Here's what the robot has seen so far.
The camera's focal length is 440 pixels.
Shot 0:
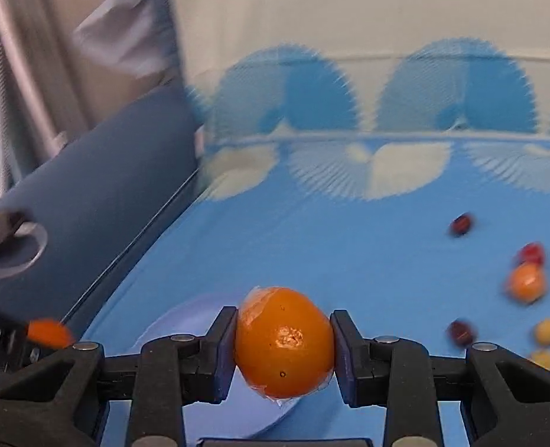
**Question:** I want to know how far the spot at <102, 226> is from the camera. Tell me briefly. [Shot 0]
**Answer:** 21.9 inches.

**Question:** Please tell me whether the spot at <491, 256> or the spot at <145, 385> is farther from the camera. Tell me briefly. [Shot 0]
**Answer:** The spot at <491, 256> is further.

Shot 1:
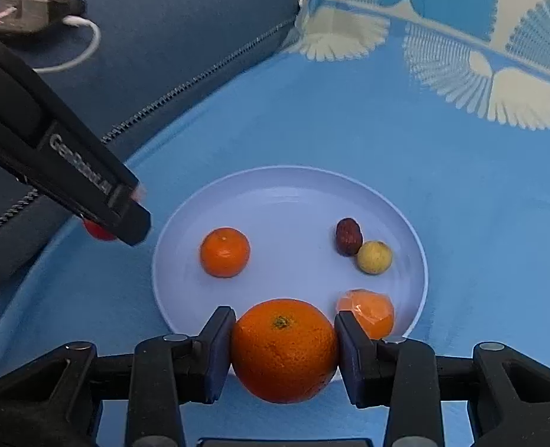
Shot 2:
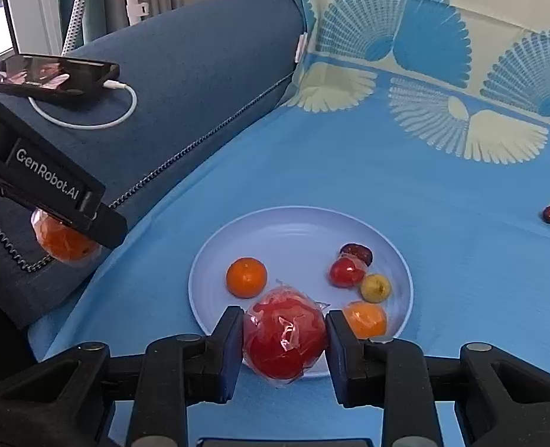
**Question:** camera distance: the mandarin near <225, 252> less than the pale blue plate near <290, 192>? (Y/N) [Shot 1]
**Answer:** Y

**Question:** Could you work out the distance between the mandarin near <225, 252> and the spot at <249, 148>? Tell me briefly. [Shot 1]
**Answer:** Around 6.1 inches.

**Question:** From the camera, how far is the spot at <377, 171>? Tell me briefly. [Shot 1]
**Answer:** That's 16.4 inches.

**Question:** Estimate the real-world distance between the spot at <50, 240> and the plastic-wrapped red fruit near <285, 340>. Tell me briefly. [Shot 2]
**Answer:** approx 5.9 inches

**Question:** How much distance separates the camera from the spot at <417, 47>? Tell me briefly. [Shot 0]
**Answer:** Its depth is about 24.9 inches.

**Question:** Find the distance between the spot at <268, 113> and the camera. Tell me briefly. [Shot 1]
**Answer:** Close to 18.9 inches.

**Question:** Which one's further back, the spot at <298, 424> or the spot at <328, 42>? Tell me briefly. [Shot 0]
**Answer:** Looks like the spot at <328, 42>.

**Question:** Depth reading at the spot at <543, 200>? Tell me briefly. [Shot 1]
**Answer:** That's 15.1 inches.

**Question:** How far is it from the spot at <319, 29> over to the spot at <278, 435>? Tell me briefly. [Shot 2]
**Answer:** About 24.9 inches, straight-line.

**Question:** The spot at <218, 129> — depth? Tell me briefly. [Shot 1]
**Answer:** Approximately 17.6 inches.

